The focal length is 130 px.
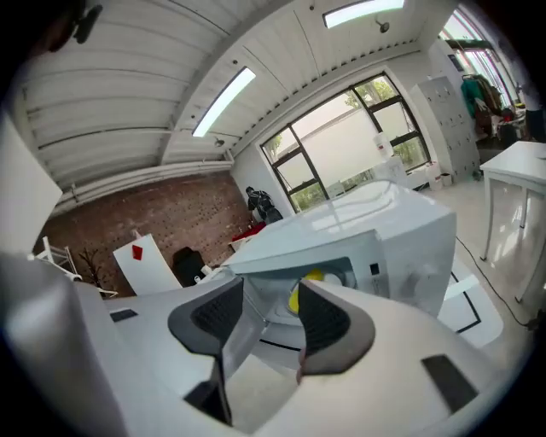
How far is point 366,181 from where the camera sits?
241.3cm

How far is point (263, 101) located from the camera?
6.483 ft

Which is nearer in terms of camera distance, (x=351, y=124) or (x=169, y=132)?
(x=169, y=132)

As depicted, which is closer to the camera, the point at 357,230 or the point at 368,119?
the point at 357,230

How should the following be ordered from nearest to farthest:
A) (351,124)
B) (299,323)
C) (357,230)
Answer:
(357,230) → (299,323) → (351,124)

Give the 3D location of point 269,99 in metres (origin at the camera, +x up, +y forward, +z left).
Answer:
(2.295, 1.987, 0.073)

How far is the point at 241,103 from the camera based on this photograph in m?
1.816

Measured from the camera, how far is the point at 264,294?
14.73 inches

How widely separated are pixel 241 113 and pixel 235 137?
0.783 metres

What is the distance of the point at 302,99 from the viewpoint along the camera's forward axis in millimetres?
2067

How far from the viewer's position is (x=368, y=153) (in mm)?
2196

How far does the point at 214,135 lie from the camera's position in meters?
2.315

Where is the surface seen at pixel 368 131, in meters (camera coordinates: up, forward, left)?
(1.787, 2.024, -2.006)

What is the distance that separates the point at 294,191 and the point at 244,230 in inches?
65.52

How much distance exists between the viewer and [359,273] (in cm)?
16.9

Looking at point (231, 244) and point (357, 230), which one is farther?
point (231, 244)

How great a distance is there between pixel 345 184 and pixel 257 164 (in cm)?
217.2

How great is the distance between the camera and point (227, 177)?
341.0cm

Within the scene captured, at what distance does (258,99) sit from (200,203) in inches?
94.24

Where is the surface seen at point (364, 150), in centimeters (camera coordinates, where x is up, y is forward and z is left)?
(141.4, 221.0, -194.5)

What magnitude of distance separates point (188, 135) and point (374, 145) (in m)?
3.677

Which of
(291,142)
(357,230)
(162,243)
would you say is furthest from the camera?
(291,142)

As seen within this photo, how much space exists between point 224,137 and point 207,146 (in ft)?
1.440
